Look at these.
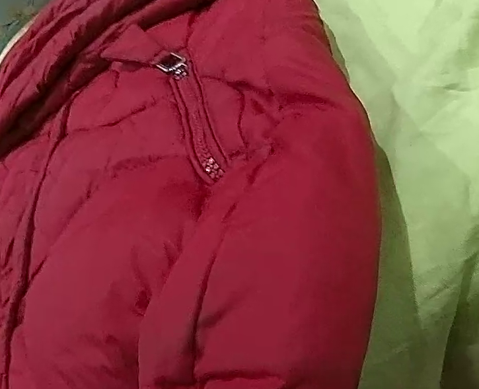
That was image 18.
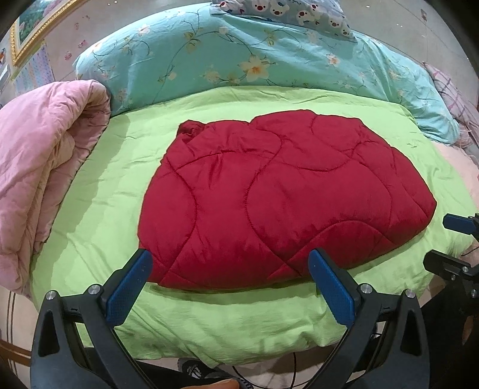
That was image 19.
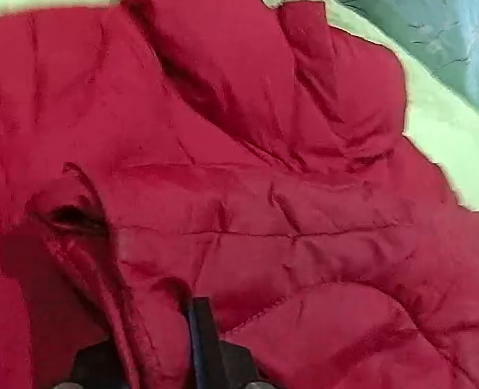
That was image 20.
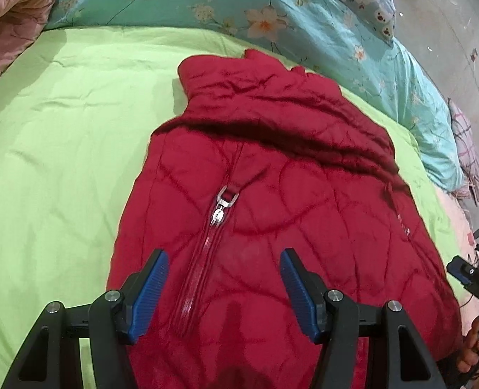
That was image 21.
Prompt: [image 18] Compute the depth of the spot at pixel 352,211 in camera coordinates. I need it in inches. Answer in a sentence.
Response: The camera's distance to the spot at pixel 352,211 comes out to 3.8 in.

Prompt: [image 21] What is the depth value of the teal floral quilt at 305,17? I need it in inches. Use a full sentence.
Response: The range from the camera to the teal floral quilt at 305,17 is 15.9 in.

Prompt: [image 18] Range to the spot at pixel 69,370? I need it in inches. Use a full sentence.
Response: Measured from the camera, the spot at pixel 69,370 is 5.0 in away.

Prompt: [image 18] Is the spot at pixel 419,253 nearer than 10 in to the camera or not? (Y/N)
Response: Y

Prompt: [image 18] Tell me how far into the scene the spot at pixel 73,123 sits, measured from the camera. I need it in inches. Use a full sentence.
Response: Seen from the camera, the spot at pixel 73,123 lies at a depth of 12.2 in.

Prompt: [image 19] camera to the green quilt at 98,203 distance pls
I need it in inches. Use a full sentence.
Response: Relative to the camera, the green quilt at 98,203 sits at a depth of 14.0 in.

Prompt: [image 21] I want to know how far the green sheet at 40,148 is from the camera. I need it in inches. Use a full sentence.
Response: The green sheet at 40,148 appears at a camera distance of 7.1 in.

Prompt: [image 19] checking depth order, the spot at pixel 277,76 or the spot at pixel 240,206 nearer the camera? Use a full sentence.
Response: Of the spot at pixel 277,76 and the spot at pixel 240,206, the camera is closer to the spot at pixel 240,206.

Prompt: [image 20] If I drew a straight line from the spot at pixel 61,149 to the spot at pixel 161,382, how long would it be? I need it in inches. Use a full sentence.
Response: Between the spot at pixel 61,149 and the spot at pixel 161,382, the distance is 3.6 in.

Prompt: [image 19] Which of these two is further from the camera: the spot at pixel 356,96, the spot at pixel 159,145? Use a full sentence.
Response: Of the pair the spot at pixel 356,96 and the spot at pixel 159,145, the one farther out is the spot at pixel 356,96.

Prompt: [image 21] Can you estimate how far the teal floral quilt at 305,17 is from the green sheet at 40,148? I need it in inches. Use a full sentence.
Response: The vector from the green sheet at 40,148 to the teal floral quilt at 305,17 has a length of 24.4 in.

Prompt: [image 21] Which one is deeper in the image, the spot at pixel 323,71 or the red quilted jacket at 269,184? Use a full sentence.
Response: Between the red quilted jacket at 269,184 and the spot at pixel 323,71, the one lying at greater depth is the spot at pixel 323,71.

